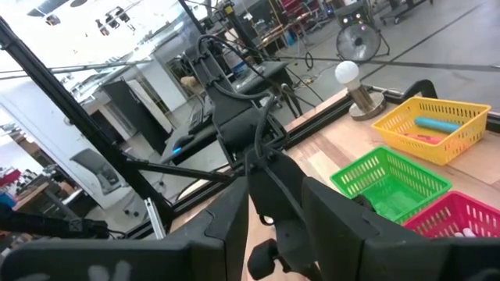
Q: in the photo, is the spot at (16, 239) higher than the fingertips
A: No.
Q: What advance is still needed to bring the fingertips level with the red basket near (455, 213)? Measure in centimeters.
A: Approximately 16.7 centimeters.
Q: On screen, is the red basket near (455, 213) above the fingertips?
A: No.
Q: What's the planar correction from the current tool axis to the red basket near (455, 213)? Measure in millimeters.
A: 246 millimeters to the right, 139 millimeters down.
